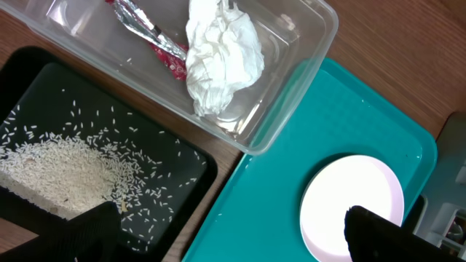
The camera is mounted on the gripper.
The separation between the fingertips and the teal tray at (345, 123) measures 346 mm.
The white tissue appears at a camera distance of 294 mm.
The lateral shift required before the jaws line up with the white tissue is 10 mm left.
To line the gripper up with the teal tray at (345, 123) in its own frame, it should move 182 mm right and 84 mm down.
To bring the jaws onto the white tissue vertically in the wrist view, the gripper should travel 26 mm up.
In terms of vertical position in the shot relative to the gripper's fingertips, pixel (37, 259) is further down.
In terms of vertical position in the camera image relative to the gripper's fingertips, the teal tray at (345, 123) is further up.
